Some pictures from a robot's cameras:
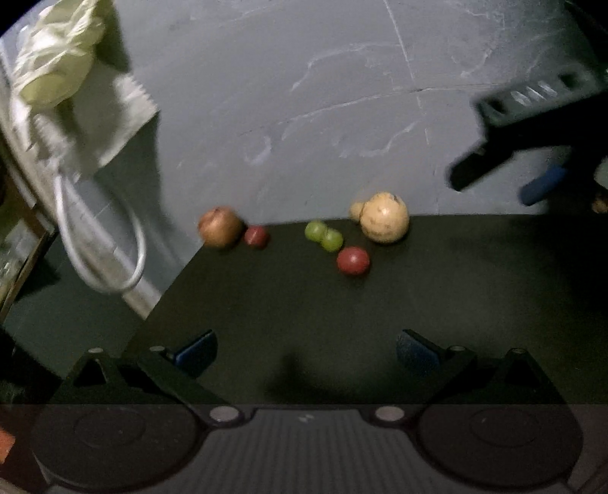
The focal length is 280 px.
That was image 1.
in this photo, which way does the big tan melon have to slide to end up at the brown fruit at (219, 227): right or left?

left

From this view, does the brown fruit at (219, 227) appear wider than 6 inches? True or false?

false

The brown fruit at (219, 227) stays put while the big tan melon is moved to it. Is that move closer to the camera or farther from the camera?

farther

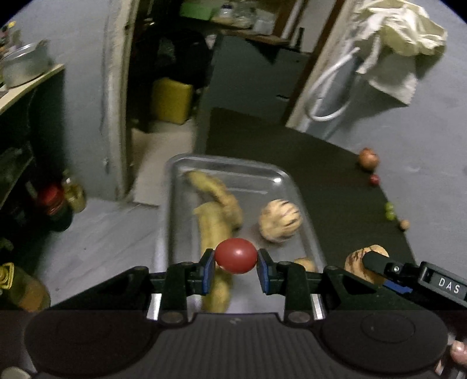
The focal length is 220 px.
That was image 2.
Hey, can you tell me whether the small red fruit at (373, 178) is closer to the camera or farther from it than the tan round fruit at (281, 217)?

farther

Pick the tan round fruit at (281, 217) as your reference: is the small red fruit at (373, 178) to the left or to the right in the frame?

right

